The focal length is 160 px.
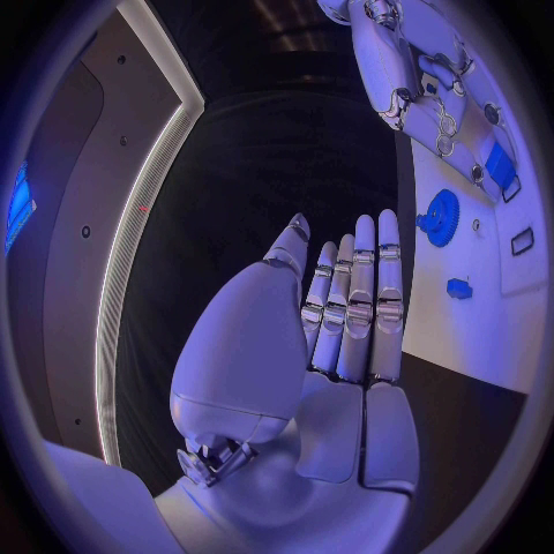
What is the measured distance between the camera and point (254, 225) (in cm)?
64.3

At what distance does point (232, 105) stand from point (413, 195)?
130.2cm

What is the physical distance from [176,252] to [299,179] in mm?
700

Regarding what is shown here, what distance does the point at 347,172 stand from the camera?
564mm

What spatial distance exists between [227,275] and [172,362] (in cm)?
47.7

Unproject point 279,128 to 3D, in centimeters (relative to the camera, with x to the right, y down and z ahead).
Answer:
(0.0, -64.4, 70.5)

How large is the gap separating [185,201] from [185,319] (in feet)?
1.824

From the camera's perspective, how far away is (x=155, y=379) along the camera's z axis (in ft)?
2.130

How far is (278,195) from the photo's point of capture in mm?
637

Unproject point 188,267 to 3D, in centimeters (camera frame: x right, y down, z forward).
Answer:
(-45.0, -4.2, 70.3)

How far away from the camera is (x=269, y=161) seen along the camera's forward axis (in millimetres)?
683

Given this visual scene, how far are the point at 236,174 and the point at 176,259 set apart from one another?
0.478 meters

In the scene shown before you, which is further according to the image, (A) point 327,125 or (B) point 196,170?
(B) point 196,170

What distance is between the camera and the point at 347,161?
1.872 feet

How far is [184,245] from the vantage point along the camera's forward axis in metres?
0.737

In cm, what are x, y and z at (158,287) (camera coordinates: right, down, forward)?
(-69.3, 4.7, 74.3)

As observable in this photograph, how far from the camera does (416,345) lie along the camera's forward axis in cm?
15.4

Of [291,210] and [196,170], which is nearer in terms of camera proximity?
[291,210]

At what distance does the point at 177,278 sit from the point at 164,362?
0.369m

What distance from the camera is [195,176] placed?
0.822 metres
